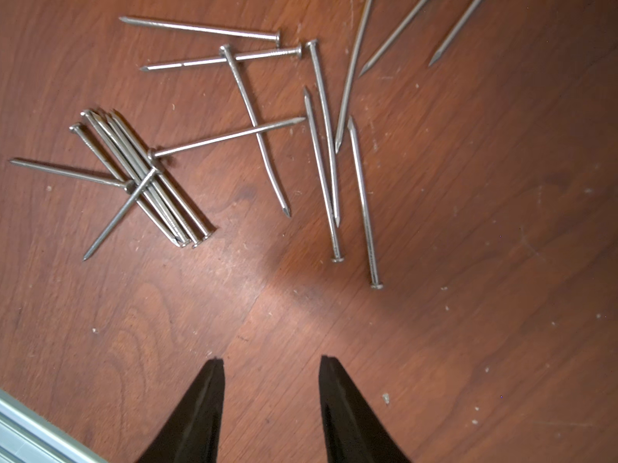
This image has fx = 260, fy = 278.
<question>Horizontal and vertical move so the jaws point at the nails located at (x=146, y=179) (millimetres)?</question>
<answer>Left: 63 millimetres; up: 51 millimetres</answer>
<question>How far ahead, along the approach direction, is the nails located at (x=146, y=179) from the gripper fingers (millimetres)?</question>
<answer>60 millimetres</answer>
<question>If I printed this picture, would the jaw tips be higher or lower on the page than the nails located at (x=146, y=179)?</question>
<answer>Lower</answer>
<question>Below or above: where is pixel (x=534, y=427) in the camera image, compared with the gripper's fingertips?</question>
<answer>Below</answer>
